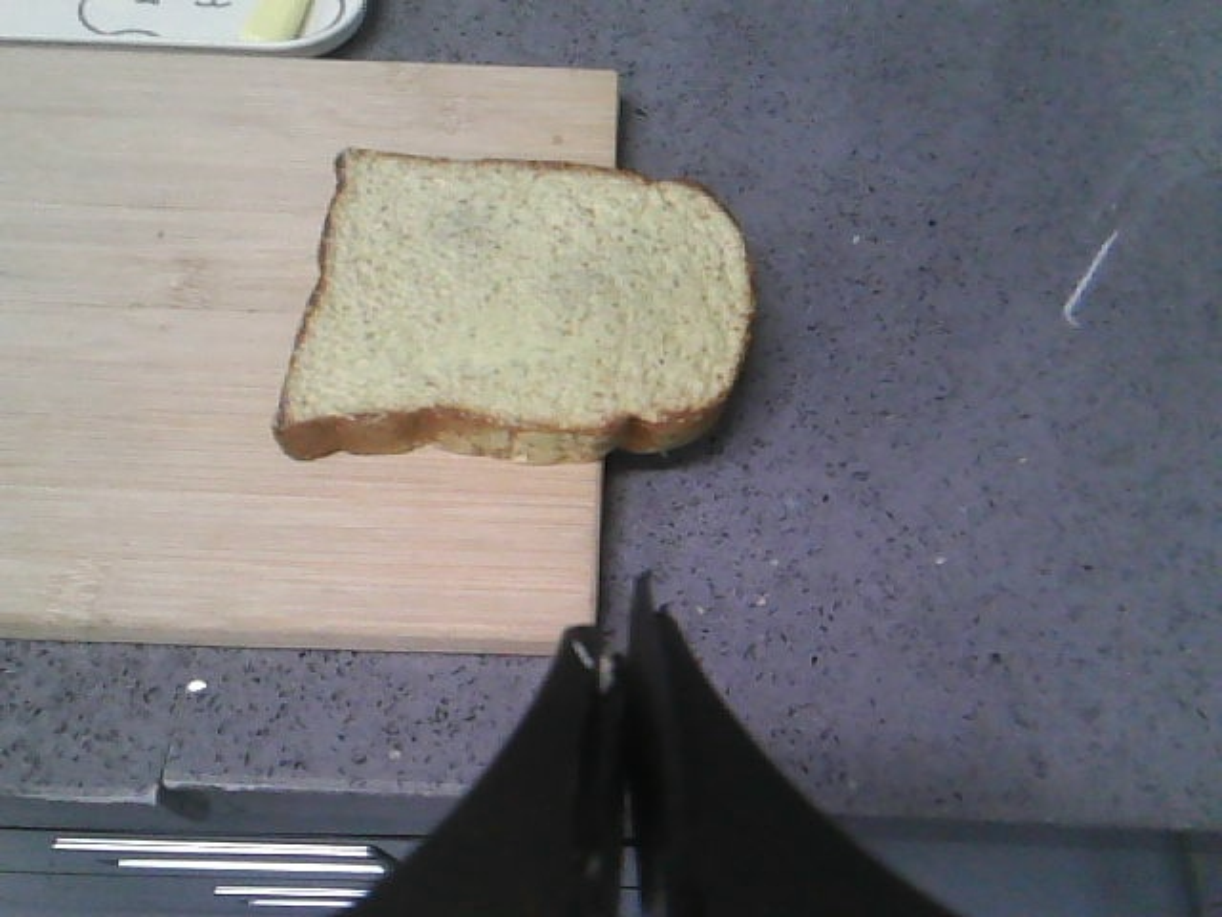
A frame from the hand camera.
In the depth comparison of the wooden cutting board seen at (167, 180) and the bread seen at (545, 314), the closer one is the bread.
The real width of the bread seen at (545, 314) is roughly 14 cm.
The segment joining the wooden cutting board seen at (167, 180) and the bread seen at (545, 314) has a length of 16 cm.
